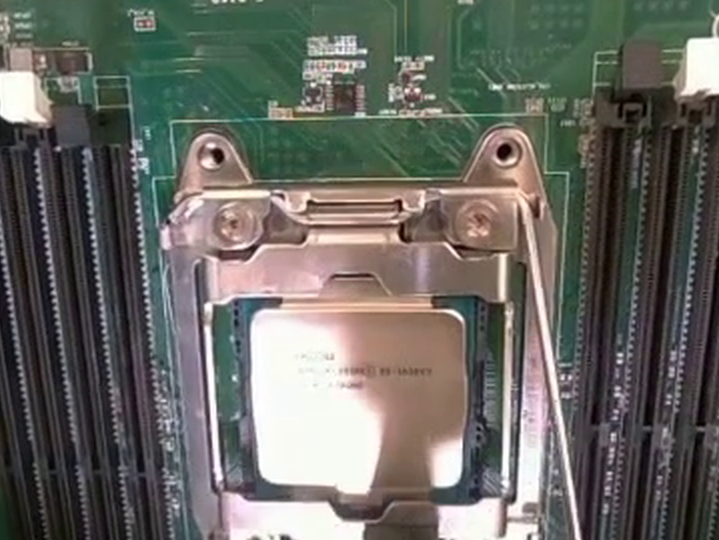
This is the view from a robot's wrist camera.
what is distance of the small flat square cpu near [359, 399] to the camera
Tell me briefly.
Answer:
Depth: 15.5 centimeters.
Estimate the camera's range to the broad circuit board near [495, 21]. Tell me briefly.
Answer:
Roughly 14.5 centimeters from the viewpoint.
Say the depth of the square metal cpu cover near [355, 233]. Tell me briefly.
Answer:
Roughly 14.9 centimeters.
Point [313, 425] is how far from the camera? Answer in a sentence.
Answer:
Its depth is about 15.7 centimeters.
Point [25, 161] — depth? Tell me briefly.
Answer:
About 15.2 centimeters from the camera.
